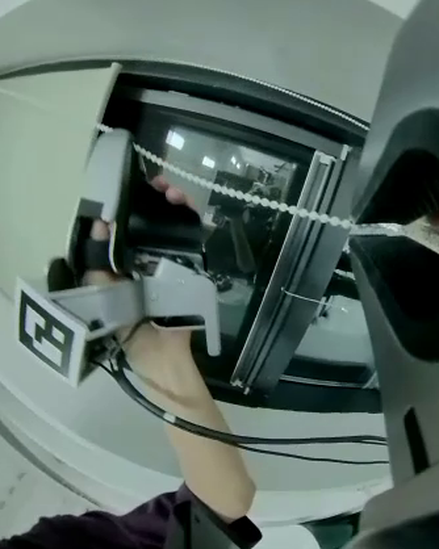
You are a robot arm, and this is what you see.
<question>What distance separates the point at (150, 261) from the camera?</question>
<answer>~170 mm</answer>
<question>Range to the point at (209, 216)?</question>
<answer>~447 mm</answer>
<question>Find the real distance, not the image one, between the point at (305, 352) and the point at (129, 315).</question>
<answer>~730 mm</answer>
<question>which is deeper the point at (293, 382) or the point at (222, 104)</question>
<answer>The point at (293, 382)</answer>
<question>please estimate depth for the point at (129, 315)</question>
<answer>~131 mm</answer>
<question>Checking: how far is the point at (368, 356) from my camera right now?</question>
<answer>~683 mm</answer>
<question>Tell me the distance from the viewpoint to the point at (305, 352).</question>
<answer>~696 mm</answer>
